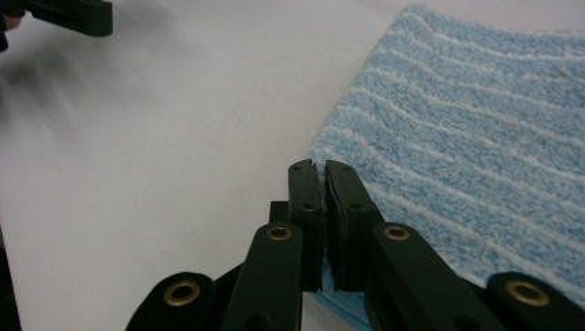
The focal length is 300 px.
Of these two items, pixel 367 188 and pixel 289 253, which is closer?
pixel 289 253

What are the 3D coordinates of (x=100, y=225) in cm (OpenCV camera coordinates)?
(-10.7, 3.4, 16.7)

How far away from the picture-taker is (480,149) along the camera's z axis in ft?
0.407

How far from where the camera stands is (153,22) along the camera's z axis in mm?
260

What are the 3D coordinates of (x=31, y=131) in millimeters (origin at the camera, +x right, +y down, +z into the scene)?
(-194, -25, 221)

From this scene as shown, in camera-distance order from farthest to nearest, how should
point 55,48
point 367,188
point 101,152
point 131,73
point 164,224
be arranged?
point 55,48
point 131,73
point 101,152
point 164,224
point 367,188

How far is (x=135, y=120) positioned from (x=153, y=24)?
110 mm

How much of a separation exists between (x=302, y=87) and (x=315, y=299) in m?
0.125

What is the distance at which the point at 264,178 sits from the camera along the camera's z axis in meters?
0.159

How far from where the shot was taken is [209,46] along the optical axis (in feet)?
0.742

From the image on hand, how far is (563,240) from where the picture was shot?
0.300 ft

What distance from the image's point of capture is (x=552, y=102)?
4.92 inches

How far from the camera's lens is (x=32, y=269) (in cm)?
16.2

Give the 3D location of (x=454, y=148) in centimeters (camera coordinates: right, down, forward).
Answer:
(7.0, -0.7, 12.9)

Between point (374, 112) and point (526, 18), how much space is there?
12.0cm

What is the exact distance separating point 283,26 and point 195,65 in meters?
0.070

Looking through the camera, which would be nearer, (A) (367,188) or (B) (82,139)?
(A) (367,188)

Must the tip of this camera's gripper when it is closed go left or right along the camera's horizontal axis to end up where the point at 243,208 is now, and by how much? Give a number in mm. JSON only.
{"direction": "left", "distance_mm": 33}

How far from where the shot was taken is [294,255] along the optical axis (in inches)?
2.43

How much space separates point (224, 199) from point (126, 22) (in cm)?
21.9

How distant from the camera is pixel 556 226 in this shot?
94mm

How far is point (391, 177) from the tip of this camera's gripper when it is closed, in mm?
34

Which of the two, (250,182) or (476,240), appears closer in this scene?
(476,240)

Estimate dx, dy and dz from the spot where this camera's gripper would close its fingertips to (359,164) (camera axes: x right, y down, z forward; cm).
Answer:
(1.9, -0.7, 1.4)

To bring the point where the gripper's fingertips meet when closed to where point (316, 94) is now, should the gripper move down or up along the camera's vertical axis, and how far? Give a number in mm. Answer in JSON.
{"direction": "up", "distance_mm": 49}

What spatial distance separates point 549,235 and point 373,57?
0.117 m

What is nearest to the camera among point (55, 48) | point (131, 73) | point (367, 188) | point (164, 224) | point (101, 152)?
point (367, 188)
